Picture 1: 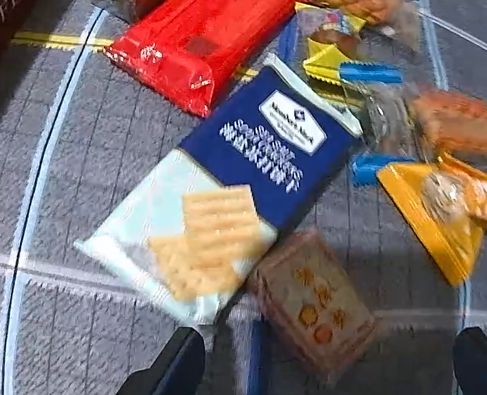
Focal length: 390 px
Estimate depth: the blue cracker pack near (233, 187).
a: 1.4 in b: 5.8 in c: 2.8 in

b: 5.8 in

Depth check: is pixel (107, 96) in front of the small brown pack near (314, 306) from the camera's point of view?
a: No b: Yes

a: No

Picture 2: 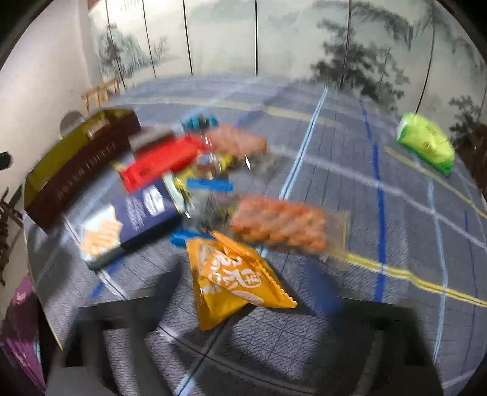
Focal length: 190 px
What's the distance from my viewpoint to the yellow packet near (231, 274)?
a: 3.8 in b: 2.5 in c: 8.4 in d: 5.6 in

a: 3.8 in

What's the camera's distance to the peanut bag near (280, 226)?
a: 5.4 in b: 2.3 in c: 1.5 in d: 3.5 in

a: 5.4 in

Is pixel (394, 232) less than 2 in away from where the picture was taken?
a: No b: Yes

a: No

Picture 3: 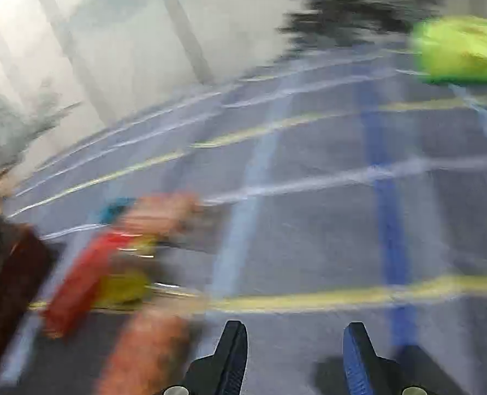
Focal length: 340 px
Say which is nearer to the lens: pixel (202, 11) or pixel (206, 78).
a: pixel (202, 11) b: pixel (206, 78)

a: pixel (202, 11)

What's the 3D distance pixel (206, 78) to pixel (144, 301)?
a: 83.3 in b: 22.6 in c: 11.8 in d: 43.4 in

d: 43.4 in

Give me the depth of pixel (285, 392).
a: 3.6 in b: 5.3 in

b: 5.3 in

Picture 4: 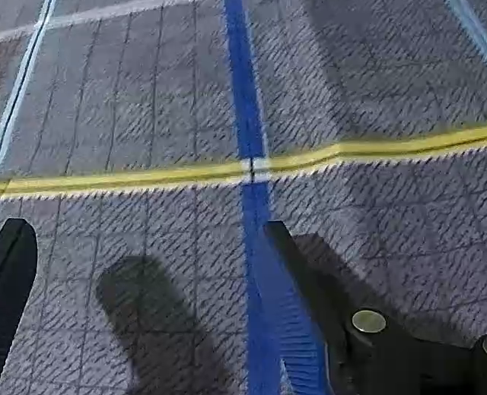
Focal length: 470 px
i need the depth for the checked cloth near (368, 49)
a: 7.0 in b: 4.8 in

a: 7.0 in

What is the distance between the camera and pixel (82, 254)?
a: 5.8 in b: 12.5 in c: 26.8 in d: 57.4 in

a: 5.8 in

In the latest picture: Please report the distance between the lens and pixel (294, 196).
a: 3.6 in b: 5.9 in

b: 5.9 in

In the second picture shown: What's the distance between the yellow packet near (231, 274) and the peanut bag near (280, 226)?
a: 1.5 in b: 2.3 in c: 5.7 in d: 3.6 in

b: 2.3 in

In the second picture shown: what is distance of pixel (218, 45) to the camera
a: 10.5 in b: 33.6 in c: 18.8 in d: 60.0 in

b: 33.6 in

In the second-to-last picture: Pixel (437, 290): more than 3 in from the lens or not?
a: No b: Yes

b: Yes

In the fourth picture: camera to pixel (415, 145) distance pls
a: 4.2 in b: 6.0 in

b: 6.0 in

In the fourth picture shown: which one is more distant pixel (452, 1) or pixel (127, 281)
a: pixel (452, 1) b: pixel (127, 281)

a: pixel (452, 1)

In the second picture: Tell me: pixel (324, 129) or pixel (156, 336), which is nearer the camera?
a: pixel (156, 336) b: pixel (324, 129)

a: pixel (156, 336)

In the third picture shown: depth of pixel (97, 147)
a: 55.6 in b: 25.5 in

b: 25.5 in

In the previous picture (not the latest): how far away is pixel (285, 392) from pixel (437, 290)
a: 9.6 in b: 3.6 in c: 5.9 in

b: 3.6 in

